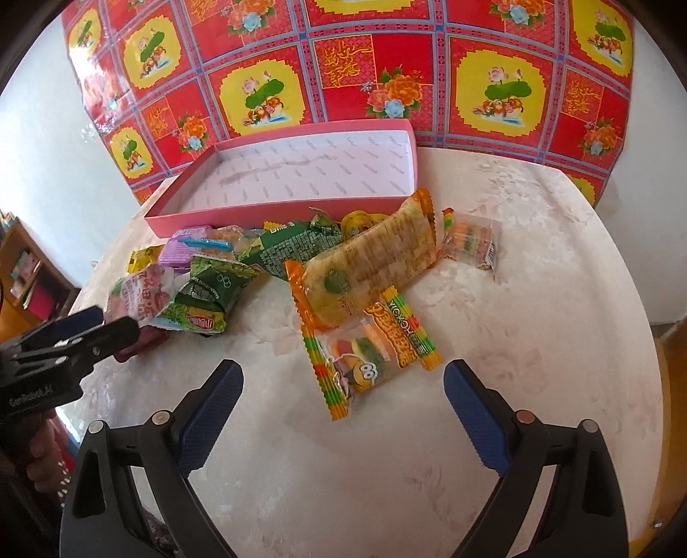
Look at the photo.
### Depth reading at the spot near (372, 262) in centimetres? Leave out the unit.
13.7

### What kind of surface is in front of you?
It is a pale, marble-patterned tabletop with a rounded edge.

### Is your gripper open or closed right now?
The gripper is open, with its two fingers spread apart.

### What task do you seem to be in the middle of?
Probably putting packaged snacks into a box

